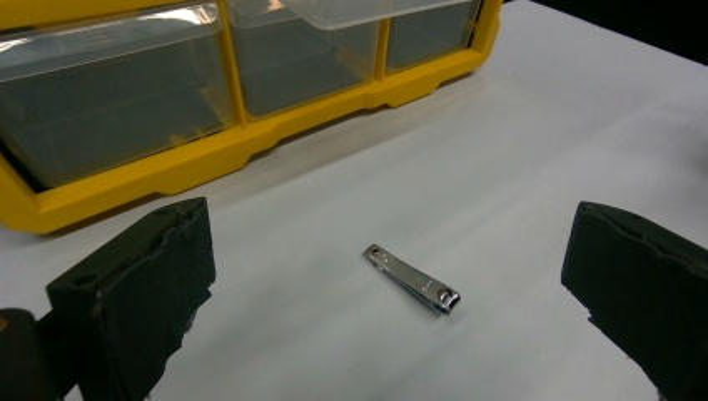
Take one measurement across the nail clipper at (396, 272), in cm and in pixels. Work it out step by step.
Physical span ≈ 5.5 cm
Edge pixels: (365, 254), (453, 305)
Span in pixels = √((453 − 365)² + (305 − 254)²) = 102 px
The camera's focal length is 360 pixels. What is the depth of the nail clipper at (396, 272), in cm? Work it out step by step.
Depth = focal length × physical span / span in pixels = 360 × 5.5 / 102 = 19.4 cm
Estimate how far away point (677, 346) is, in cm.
6.5
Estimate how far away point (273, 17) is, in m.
0.201
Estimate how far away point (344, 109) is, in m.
0.286
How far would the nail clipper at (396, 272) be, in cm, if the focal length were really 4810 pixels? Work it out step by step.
Depth = focal length × physical span / span in pixels = 4810 × 5.5 / 102 = 259.4 cm
